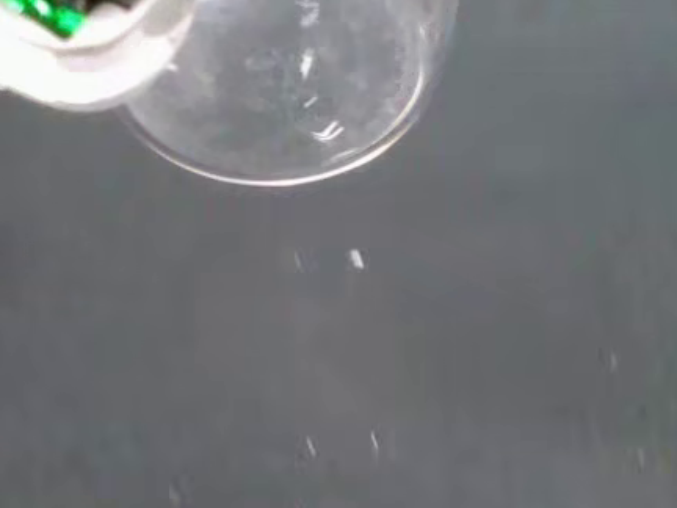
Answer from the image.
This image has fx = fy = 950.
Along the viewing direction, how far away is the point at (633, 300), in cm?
The point at (633, 300) sits about 27.6 cm away.
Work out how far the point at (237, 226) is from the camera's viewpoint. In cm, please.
Its depth is about 28.5 cm.
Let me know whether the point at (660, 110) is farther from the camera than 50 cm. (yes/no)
No.
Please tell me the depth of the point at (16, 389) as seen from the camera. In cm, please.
The camera is 23.5 cm from the point at (16, 389).
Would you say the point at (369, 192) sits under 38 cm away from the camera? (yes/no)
Yes.
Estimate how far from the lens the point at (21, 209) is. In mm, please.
Approximately 283 mm.
